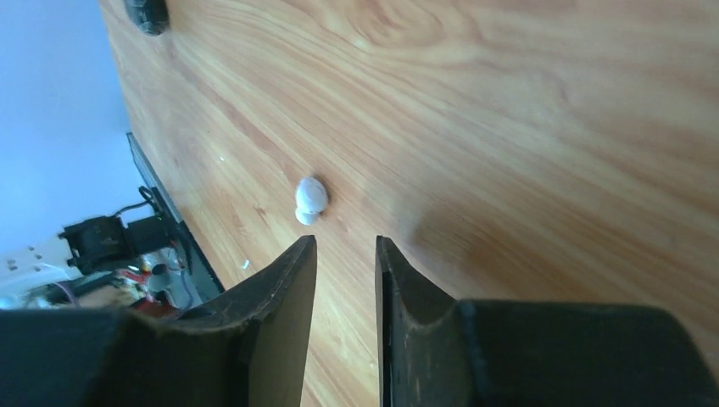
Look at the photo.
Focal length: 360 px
Looking at the spot at pixel [464, 259] and the spot at pixel [676, 64], the camera sits closer to the spot at pixel [676, 64].
The spot at pixel [620, 177] has a depth from the camera of 8.3 cm.
Seen from the camera, the spot at pixel [571, 252] lies at a depth of 9.8 cm.
In the depth comparison of the spot at pixel [226, 197] and the spot at pixel [231, 154], the closer one is the spot at pixel [231, 154].
The 3D distance between the spot at pixel [446, 56] and the spot at pixel [676, 64] comes to 5.6 cm.
The distance of the spot at pixel [571, 252] from the spot at pixel [620, 177] is about 2.4 cm.
From the viewpoint of this photo, the spot at pixel [446, 56] is 11.0 cm away.
